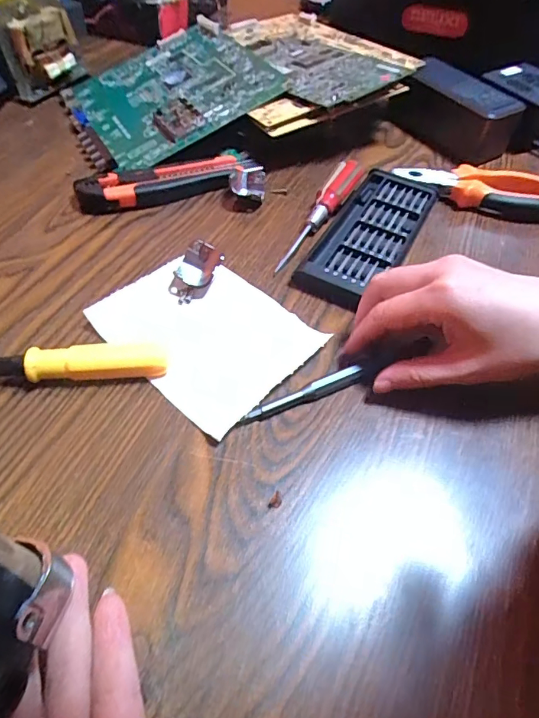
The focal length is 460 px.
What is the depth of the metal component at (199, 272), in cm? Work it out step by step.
Opposite edges: (212, 245), (178, 302)
Actual size across the line of sight ~ 4.8 cm
Size in the image = sqrt((212 - 178)**2 + (302 - 245)**2) = 66 px
Distance = focal length * actual size / size in the image = 460 * 4.8 / 66 = 33.5 cm
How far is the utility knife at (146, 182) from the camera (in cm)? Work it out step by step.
Opposite edges: (73, 190), (237, 166)
Actual size across the line of sight ~ 14.3 cm
Size in the image = sqrt((237 - 73)**2 + (190 - 166)**2) = 166 px
Distance = focal length * actual size / size in the image = 460 * 14.3 / 166 = 39.6 cm
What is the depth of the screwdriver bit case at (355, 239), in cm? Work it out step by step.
Opposite edges: (411, 181), (324, 299)
Actual size across the line of sight ~ 11.9 cm
Size in the image = sqrt((411 - 324)**2 + (299 - 181)**2) = 147 px
Distance = focal length * actual size / size in the image = 460 * 11.9 / 147 = 37.2 cm
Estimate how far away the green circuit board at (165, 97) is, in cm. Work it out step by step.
Opposite edges: (99, 138), (261, 57)
Actual size across the line of sight ~ 18.1 cm
Size in the image = sqrt((261 - 99)**2 + (138 - 57)**2) = 181 px
Distance = focal length * actual size / size in the image = 460 * 18.1 / 181 = 46.0 cm
